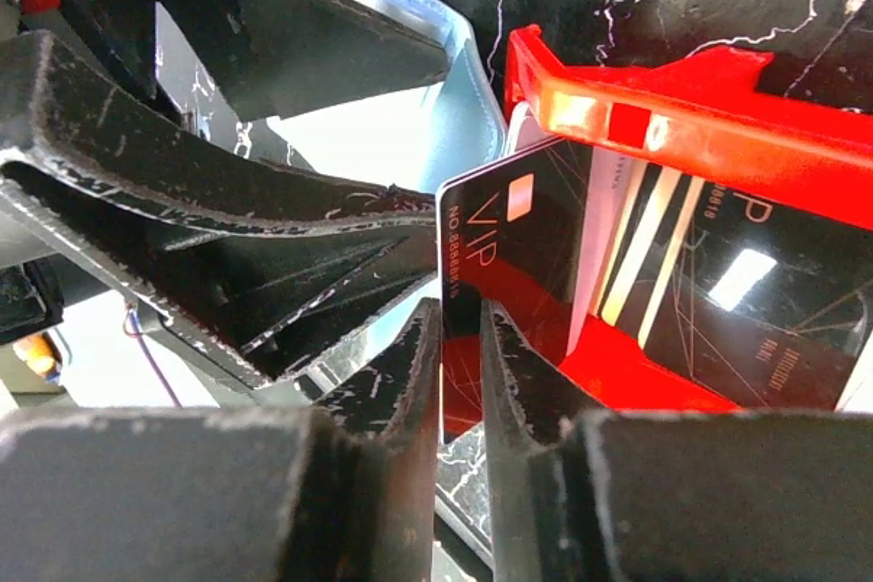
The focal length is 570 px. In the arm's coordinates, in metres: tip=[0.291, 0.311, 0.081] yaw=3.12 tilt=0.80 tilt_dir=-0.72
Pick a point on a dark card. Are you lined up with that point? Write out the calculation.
Dark card: pixel (751, 295)
Where the gripper would land if it went straight down: (463, 313)
Error right in the picture ≈ 0.057 m
Error up in the picture ≈ -0.002 m
Picture right, in the arm's axes = (cos(yaw), sin(yaw)) = (cos(3.12), sin(3.12)) = (-1.000, 0.022)
Picture up, in the arm's axes = (-sin(yaw), cos(yaw)) = (-0.022, -1.000)
Move = error right × picture right + error up × picture up = 0.057 × (-1.000, 0.022) + (-0.002) × (-0.022, -1.000) = (-0.057, 0.003) m
Goal = tip + move = (0.291, 0.311) + (-0.057, 0.003) = (0.234, 0.314) m
Distance to move = √((-0.057)² + 0.003²) = 0.057 m
Lined up (within 0.02 m)? 0.057 ≥ 0.02, so no
